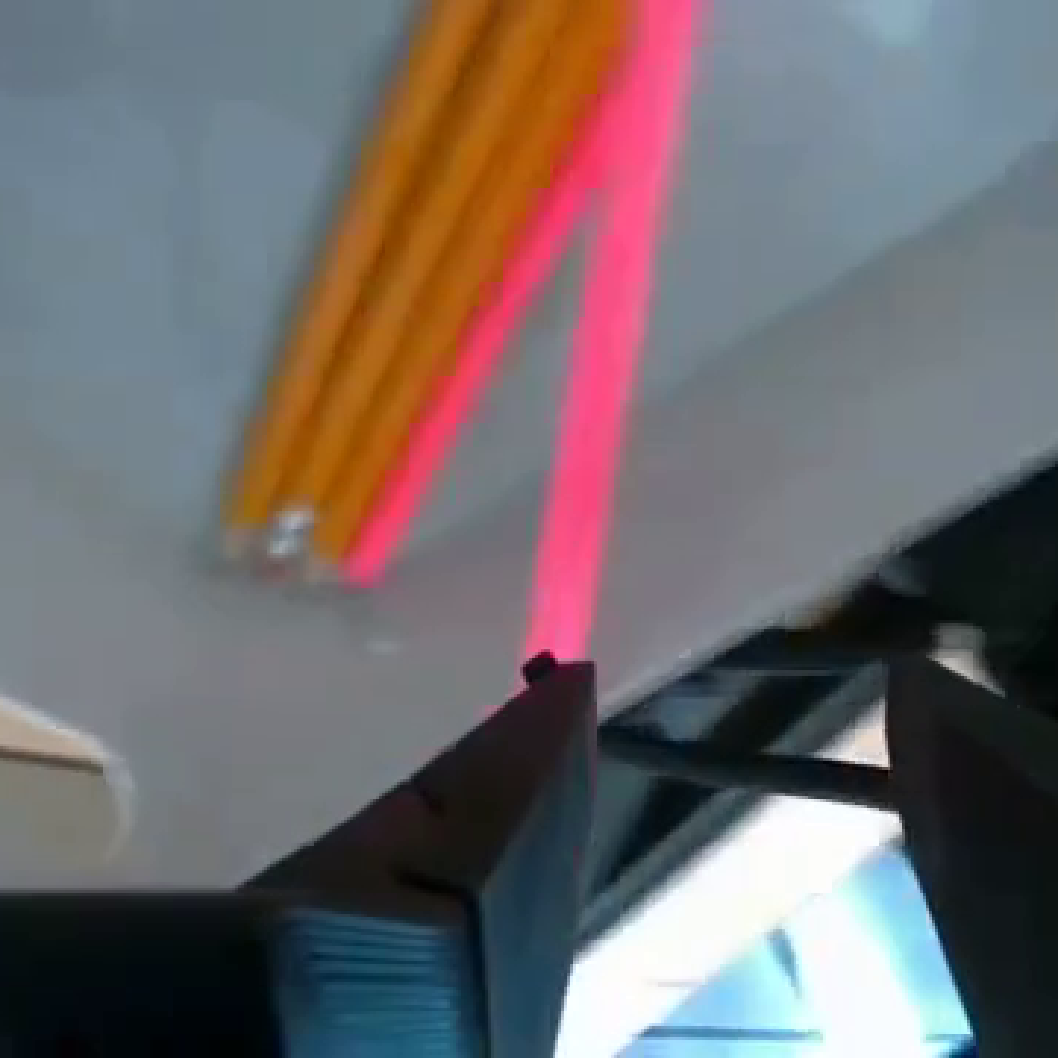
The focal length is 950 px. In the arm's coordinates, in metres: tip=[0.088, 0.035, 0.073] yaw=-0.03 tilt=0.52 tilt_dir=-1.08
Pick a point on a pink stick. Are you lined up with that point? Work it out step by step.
Pink stick: pixel (562, 204)
Going straight down, the gripper lands at: (575, 297)
Error right in the picture ≈ -0.002 m
Error up in the picture ≈ 0.017 m
Picture right, in the arm's axes = (cos(yaw), sin(yaw)) = (cos(-0.03), sin(-0.03)) = (1.000, -0.030)
Picture up, in the arm's axes = (-sin(yaw), cos(yaw)) = (0.030, 1.000)
Move = error right · picture right + error up · picture up = -0.002 · (1.000, -0.030) + 0.017 · (0.030, 1.000) = (-0.001, 0.017) m
New position = tip + move = (0.088, 0.035) + (-0.001, 0.017) = (0.087, 0.052) m
Distance to move = √((-0.001)² + 0.017²) = 0.017 m
Lined up (within 0.02 m)? 0.017 < 0.02, so yes
